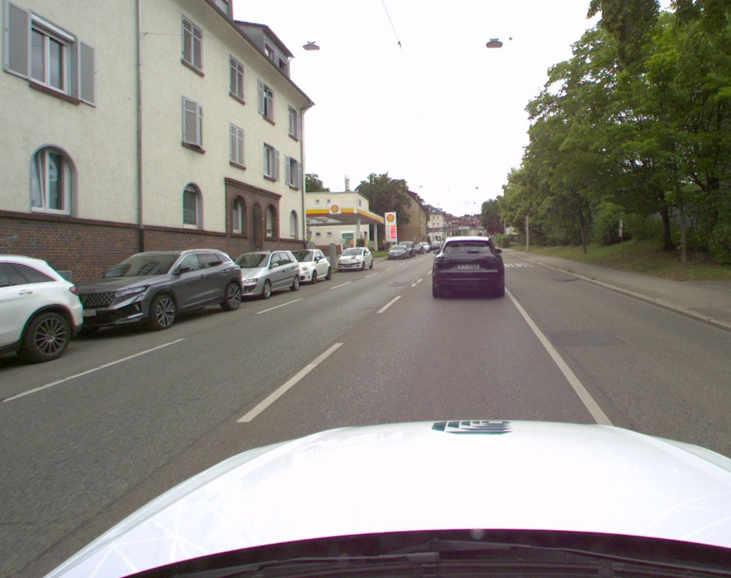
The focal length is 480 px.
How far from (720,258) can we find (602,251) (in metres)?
12.7

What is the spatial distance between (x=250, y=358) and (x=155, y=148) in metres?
13.0

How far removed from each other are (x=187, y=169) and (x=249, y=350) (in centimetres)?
1378

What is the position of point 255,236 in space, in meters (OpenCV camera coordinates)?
(-5.22, -2.70, 25.54)

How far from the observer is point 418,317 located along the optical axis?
965 centimetres

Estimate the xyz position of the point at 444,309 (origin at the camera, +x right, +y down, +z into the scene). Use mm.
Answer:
(1817, 449, 10605)

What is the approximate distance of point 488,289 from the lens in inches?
474

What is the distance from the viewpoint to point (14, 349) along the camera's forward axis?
8.02 meters

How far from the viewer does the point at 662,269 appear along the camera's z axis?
15.3m

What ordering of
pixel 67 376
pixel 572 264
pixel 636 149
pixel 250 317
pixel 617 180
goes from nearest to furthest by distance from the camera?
1. pixel 67 376
2. pixel 250 317
3. pixel 636 149
4. pixel 617 180
5. pixel 572 264

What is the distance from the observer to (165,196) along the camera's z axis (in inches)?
717

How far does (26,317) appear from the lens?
8.10 m

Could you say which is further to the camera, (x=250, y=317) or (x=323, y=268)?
(x=323, y=268)

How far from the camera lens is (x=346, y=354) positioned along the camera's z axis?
6768 mm

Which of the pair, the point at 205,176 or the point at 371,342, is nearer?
the point at 371,342

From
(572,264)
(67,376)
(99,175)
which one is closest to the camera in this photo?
(67,376)

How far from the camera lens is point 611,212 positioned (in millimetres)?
29889

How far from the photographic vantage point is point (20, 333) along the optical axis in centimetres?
807

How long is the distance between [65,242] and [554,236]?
147 feet

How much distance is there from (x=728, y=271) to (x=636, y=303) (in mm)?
6406

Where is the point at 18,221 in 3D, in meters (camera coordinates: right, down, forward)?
(-7.84, -1.66, 12.95)

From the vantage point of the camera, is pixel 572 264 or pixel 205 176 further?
pixel 572 264

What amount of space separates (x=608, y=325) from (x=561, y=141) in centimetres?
1455
